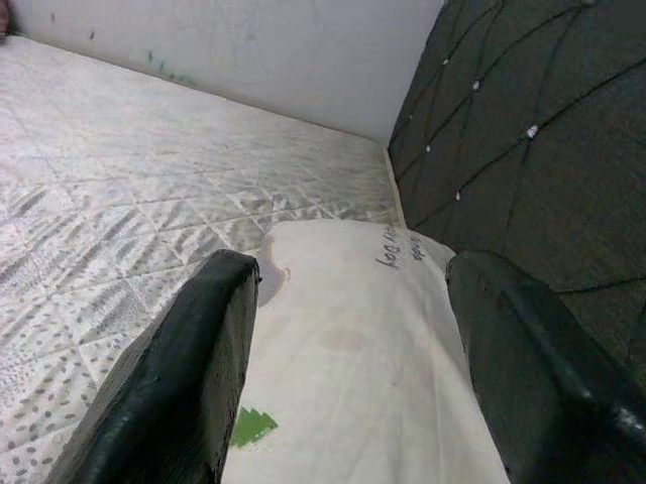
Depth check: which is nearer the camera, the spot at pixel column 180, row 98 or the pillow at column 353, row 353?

The pillow at column 353, row 353

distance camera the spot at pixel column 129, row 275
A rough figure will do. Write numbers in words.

Sixty-one centimetres

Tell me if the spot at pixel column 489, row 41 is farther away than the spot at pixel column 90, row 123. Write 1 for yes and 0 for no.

0

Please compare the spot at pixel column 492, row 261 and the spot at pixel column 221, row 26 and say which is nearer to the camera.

The spot at pixel column 492, row 261

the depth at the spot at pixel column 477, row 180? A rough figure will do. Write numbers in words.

Sixty-seven centimetres

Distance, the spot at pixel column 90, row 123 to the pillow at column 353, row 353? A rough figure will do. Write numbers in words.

Eighty-eight centimetres

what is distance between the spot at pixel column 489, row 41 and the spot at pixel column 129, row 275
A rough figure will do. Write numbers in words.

Seventy-six centimetres

